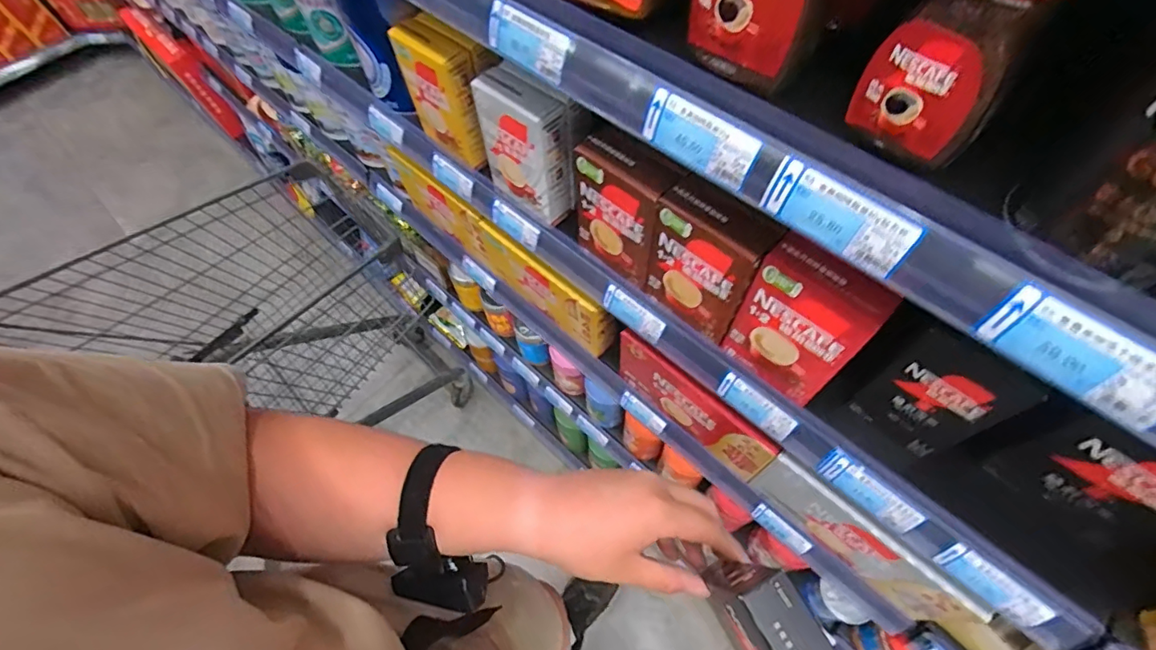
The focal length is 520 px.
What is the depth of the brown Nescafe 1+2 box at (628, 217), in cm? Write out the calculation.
Edge pixels: (637, 140), (596, 257)
Actual span ≈ 12.4 cm
Span in pixels = √((637 - 596)² + (257 - 140)²) = 124 px
Distance from the camera = focal length · actual span / span in pixels = 520 · 12.4 / 124 = 52.0 cm
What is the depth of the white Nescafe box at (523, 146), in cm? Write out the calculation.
Edge pixels: (511, 72), (547, 225)
Actual span ≈ 17.7 cm
Span in pixels = √((547 - 511)² + (225 - 72)²) = 157 px
Distance from the camera = focal length · actual span / span in pixels = 520 · 17.7 / 157 = 58.6 cm
